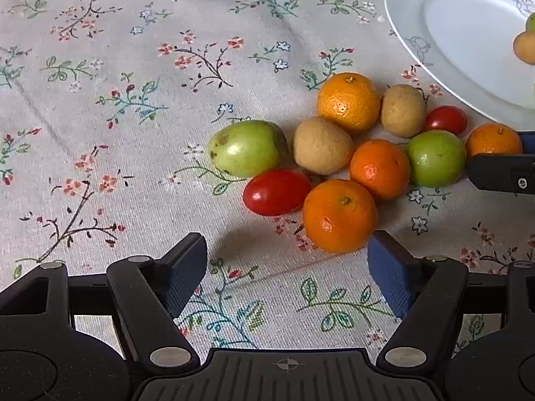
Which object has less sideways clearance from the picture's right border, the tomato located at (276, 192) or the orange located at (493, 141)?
The orange

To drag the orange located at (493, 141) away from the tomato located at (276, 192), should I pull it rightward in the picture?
Yes

